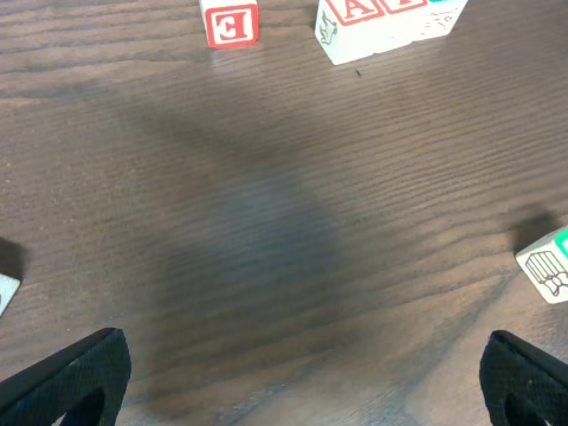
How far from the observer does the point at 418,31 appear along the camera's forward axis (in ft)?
0.794

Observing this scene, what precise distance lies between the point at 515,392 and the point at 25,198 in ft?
0.714

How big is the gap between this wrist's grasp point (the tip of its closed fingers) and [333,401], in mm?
91

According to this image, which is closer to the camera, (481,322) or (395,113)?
(481,322)

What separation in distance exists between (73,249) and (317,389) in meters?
0.132

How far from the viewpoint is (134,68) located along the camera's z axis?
0.752 feet

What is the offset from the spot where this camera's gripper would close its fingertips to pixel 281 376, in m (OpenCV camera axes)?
(-0.005, 0.040, 0.077)

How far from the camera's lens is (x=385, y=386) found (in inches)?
6.79

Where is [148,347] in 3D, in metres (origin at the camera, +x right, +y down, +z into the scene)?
(-0.060, 0.060, 0.173)

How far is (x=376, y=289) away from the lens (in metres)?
0.189

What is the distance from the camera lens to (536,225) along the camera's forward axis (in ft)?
0.679

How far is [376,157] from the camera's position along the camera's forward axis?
21.7cm

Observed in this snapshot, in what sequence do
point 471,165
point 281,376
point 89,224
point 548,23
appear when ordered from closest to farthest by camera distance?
point 281,376, point 89,224, point 471,165, point 548,23

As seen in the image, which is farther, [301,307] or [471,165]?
[471,165]

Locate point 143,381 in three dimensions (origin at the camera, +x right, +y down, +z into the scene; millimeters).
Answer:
(-60, 73, 168)

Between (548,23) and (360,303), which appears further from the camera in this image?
(548,23)

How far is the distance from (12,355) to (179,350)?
7.0cm

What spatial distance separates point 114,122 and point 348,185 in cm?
13.3

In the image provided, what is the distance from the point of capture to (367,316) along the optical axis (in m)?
0.184

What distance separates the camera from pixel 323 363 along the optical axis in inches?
6.88

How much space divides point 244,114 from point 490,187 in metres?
0.147

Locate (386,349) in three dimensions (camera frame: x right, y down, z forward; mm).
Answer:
(48, 64, 178)

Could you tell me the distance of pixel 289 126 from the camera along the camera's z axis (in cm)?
22.1

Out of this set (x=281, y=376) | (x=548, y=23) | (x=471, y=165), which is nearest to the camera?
(x=281, y=376)

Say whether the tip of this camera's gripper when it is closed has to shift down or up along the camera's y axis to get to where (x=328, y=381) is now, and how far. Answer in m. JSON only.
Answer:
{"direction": "down", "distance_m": 0.042}

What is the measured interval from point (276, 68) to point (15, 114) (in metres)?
0.147

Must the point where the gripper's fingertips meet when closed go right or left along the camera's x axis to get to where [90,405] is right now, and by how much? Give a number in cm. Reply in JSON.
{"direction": "left", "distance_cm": 4.5}
